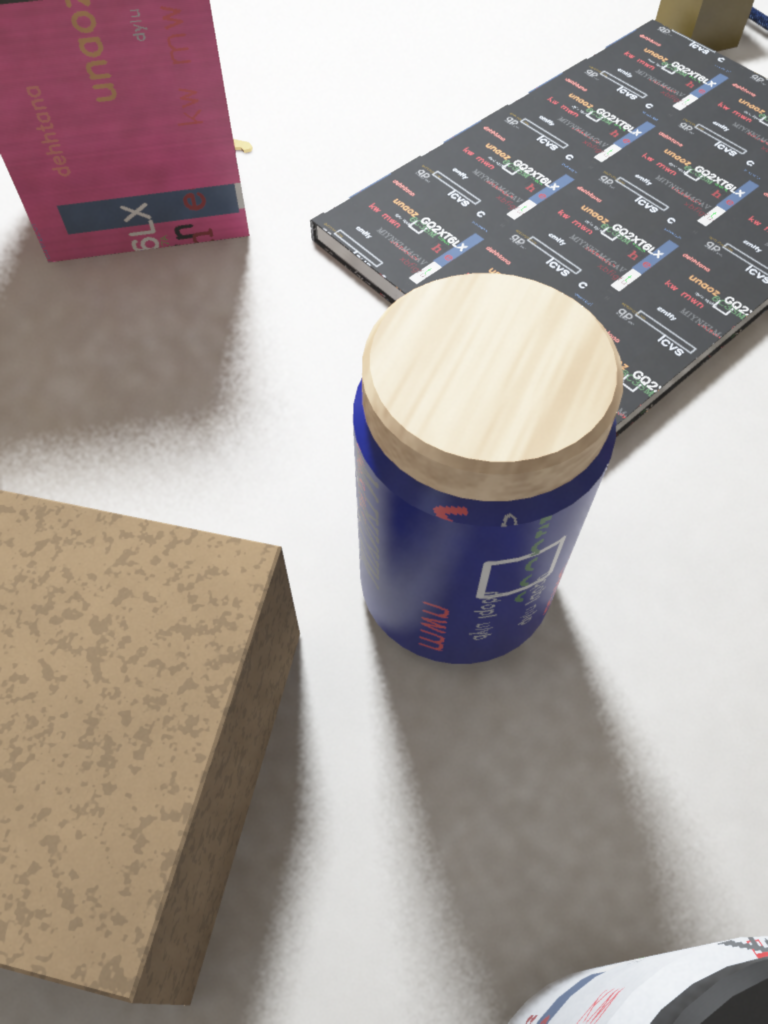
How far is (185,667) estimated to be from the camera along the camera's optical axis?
210mm

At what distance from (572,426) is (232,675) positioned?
0.339 ft

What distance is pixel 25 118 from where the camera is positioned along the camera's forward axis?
1.041ft

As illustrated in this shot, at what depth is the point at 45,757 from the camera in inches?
7.82

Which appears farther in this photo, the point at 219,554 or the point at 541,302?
the point at 219,554

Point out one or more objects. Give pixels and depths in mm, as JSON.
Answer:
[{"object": "jar", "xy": [478, 459], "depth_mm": 180}]

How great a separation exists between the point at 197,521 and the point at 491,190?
208 millimetres

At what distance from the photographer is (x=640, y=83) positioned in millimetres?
427

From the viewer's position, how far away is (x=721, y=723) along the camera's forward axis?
0.268 meters

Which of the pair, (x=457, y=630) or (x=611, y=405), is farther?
(x=457, y=630)

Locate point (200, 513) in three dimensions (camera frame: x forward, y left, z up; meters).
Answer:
(0.308, 0.068, -0.001)

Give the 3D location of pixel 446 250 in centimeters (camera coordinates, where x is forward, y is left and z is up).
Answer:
(36.3, -2.7, 11.4)

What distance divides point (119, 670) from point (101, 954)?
0.064 m

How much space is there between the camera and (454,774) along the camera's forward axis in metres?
0.259

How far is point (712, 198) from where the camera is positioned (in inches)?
15.00

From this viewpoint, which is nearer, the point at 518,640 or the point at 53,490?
the point at 518,640

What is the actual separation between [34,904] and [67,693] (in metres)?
0.048

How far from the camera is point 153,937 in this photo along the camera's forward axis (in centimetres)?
18.0
